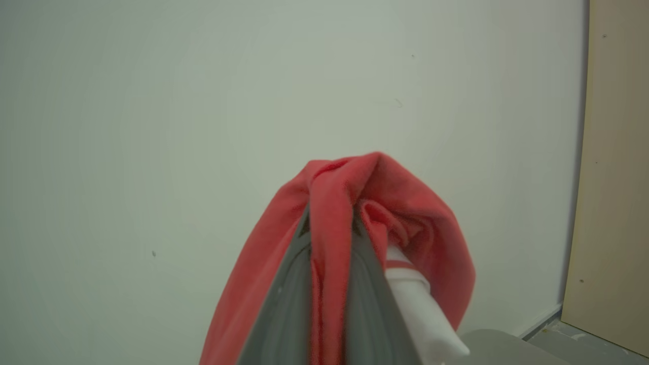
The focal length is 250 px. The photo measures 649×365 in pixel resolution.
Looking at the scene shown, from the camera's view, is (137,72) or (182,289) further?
(182,289)

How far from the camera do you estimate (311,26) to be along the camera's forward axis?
0.419 metres

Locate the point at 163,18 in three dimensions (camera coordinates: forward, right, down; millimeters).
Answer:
(334, -231, -249)

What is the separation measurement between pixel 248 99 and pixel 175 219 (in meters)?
0.219

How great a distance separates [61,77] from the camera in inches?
11.41

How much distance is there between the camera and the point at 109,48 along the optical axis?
0.313 metres

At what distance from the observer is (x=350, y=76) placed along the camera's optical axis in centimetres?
46.7

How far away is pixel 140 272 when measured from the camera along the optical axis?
13.86 inches

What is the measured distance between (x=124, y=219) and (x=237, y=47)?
30.5 cm

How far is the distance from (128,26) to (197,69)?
0.331ft

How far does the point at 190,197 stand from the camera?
0.377 metres

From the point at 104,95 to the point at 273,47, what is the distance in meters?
0.250

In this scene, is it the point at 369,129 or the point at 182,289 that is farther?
the point at 369,129

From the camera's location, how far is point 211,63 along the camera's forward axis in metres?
0.362

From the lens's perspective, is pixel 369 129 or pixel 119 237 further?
pixel 369 129

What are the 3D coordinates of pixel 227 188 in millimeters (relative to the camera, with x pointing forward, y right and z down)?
(402, -160, -9)

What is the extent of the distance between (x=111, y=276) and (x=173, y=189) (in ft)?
0.481

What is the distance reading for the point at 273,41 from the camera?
398mm

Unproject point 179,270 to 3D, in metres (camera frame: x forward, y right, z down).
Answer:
(0.378, -0.228, 0.120)

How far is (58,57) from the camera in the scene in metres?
0.284

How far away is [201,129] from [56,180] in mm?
192
